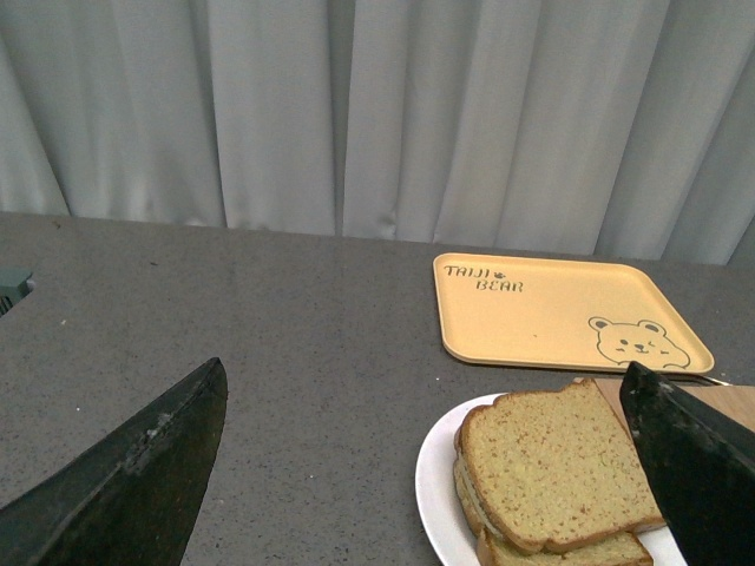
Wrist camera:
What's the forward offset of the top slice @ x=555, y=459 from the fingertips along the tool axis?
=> About 0.150 m.
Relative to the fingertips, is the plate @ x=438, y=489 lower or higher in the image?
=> In the image, the plate @ x=438, y=489 appears lower than the fingertips.
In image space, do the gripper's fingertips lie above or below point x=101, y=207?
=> In the picture, the gripper's fingertips are below point x=101, y=207.
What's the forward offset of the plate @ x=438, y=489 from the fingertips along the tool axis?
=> About 0.155 m.
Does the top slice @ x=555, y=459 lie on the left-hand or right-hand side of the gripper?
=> Right.
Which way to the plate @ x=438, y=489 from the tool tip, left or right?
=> It's right for the plate @ x=438, y=489.
